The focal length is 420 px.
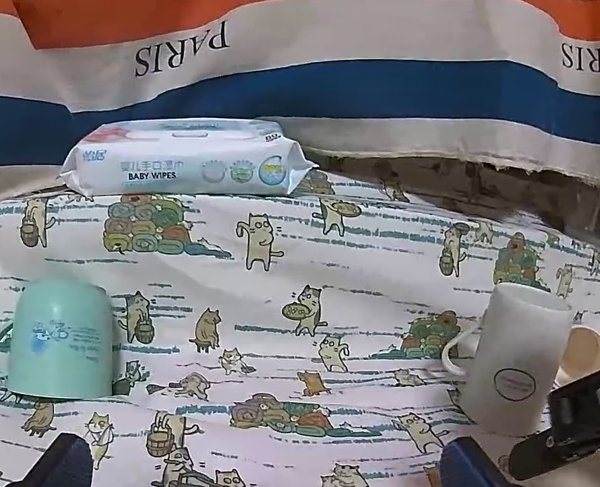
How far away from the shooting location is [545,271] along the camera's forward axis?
0.451m

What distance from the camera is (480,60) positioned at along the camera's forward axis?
375mm

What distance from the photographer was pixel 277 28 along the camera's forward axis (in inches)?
15.33

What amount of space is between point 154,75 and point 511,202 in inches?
20.09

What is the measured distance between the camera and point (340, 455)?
0.254 m

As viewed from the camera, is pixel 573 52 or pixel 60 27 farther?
pixel 573 52

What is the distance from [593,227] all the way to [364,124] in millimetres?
336

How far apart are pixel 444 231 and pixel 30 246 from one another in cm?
39.2

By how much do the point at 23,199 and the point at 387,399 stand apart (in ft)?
1.211

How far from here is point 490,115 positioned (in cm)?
37.9

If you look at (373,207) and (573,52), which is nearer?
(373,207)

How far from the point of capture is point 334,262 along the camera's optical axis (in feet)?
1.235

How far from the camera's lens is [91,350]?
27.6 cm

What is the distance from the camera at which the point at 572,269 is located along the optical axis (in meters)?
0.461

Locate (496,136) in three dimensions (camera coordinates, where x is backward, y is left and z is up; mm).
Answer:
(-377, -197, 114)

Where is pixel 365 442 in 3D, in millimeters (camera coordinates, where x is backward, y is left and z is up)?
(-268, -49, -139)

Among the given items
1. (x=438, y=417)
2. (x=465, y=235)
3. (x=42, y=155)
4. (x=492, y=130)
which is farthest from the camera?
(x=465, y=235)

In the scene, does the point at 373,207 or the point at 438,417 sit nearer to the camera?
the point at 438,417

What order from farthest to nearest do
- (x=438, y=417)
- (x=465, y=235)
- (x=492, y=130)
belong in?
(x=465, y=235), (x=492, y=130), (x=438, y=417)

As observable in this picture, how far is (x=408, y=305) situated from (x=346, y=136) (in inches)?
7.45

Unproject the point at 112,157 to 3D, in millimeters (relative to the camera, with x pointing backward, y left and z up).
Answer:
(-318, 153, 77)

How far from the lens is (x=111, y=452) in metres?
0.219

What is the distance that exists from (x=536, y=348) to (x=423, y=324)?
0.512 ft
